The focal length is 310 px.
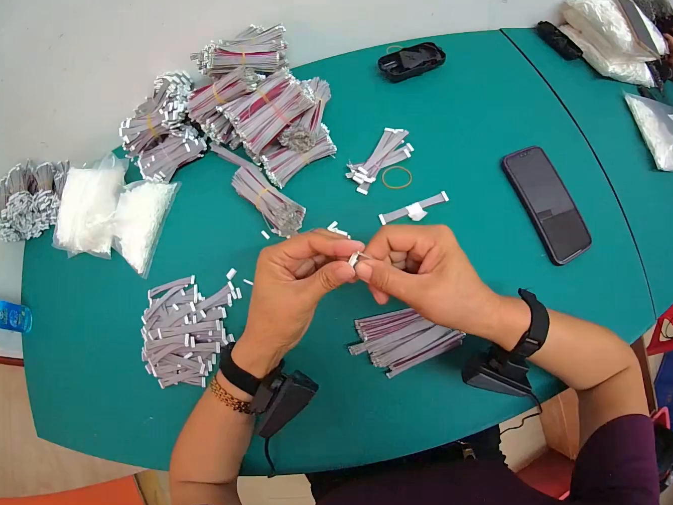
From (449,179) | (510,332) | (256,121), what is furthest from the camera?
(449,179)

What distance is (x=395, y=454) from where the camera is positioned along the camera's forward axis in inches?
11.83

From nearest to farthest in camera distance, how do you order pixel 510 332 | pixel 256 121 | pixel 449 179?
pixel 510 332, pixel 256 121, pixel 449 179

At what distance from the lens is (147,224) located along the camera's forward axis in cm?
39.3

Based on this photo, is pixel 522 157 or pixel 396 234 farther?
pixel 522 157

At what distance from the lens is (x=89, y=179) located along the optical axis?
0.352 m

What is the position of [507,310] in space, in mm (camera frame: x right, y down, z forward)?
(139, 49, 222)

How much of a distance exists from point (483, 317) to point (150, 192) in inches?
17.97

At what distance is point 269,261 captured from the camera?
0.249 meters

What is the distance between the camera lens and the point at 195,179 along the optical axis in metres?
0.423

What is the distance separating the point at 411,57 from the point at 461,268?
0.378 metres

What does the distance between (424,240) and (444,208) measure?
0.502ft

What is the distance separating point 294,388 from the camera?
9.66 inches

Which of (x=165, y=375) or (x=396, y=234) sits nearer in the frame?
(x=396, y=234)

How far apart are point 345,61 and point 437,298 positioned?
43.0cm

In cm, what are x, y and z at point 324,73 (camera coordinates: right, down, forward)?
(-1.9, -29.7, 45.0)

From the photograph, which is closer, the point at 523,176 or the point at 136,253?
the point at 523,176

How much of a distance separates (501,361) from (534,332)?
0.039 meters

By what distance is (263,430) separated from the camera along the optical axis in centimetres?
25.3

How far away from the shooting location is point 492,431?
1.379ft

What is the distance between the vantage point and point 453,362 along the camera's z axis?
0.312 m

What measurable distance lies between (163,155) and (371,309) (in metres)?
0.371

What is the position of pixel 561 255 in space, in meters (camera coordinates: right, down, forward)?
(0.276, 0.009, 0.305)
